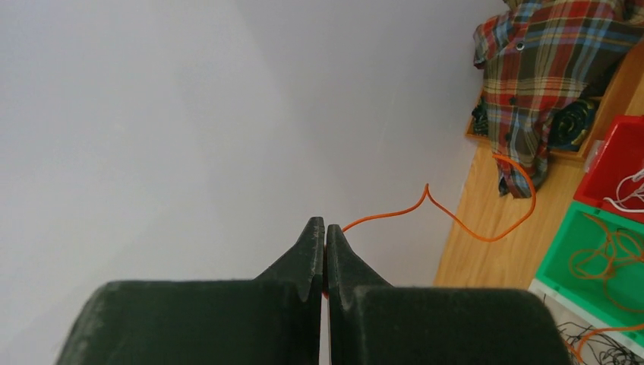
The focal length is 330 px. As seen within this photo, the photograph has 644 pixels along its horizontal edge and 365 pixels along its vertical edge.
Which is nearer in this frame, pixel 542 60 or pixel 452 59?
pixel 542 60

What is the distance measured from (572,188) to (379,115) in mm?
352

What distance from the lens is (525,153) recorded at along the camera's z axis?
0.519 metres

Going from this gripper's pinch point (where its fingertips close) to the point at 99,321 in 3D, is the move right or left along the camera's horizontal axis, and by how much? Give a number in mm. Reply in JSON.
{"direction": "left", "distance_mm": 22}

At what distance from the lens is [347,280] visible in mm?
80

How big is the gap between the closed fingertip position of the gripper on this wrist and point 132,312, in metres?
0.119

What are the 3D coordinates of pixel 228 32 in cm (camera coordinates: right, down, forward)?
(-16.6, -25.7, 54.6)

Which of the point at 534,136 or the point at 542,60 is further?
the point at 534,136

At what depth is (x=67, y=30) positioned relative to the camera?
47.8cm

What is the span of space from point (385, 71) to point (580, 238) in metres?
0.427

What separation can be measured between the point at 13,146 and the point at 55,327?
0.983 ft

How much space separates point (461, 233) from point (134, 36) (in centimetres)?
71.6

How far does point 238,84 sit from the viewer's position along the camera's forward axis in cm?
56.5

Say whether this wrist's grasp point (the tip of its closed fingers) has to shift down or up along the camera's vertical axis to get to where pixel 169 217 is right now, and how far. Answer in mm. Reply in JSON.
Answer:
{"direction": "down", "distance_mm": 37}

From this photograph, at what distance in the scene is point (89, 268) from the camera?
1.778 feet

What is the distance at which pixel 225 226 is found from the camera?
0.601m

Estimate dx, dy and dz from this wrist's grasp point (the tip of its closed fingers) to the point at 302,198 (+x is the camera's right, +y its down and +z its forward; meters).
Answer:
(-0.048, 0.006, 0.486)

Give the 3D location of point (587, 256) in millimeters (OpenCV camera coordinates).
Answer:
(372, 101, 464)

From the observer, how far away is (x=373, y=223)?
0.692 meters

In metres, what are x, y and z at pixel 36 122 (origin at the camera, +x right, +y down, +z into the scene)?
(-0.438, -0.095, 0.486)

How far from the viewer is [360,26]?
0.612 meters

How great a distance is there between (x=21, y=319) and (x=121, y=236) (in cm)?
19.5

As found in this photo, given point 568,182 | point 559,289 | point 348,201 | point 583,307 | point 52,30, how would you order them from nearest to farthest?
point 583,307, point 559,289, point 52,30, point 568,182, point 348,201

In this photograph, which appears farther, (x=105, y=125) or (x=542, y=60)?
(x=105, y=125)

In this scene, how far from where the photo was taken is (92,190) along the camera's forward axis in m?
0.524

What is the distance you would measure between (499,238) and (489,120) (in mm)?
224

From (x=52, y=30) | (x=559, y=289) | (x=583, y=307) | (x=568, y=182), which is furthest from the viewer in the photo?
(x=568, y=182)
